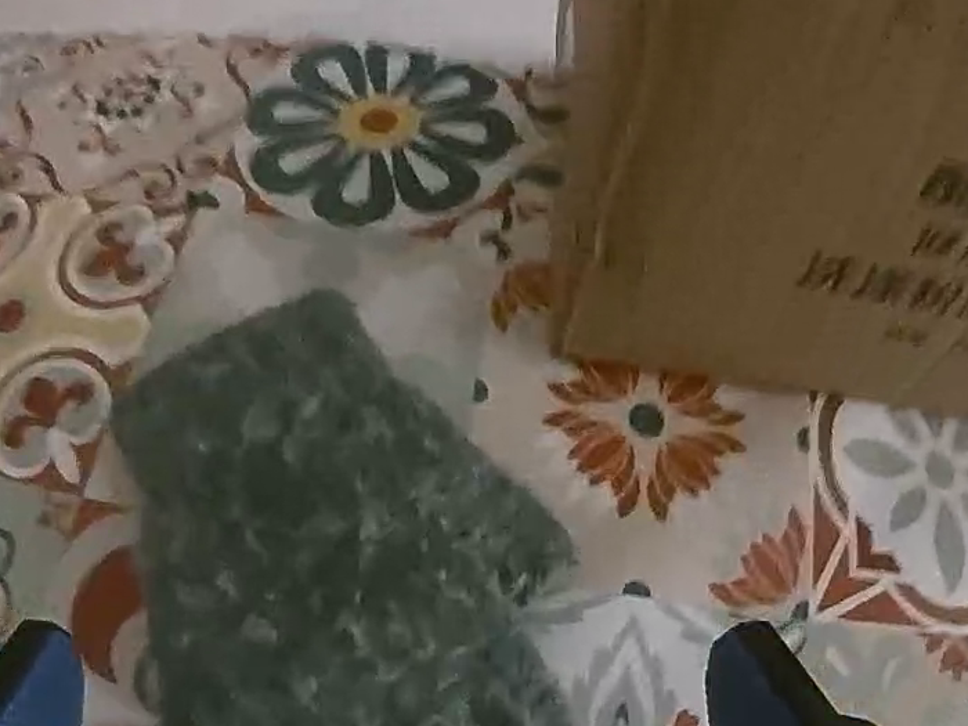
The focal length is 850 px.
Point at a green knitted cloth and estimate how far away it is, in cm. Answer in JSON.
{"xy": [338, 560], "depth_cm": 16.7}
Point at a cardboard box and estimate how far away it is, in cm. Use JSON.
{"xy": [945, 111], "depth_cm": 12.8}
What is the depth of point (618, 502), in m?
0.20
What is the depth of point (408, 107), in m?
0.28
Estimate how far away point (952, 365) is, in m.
0.19
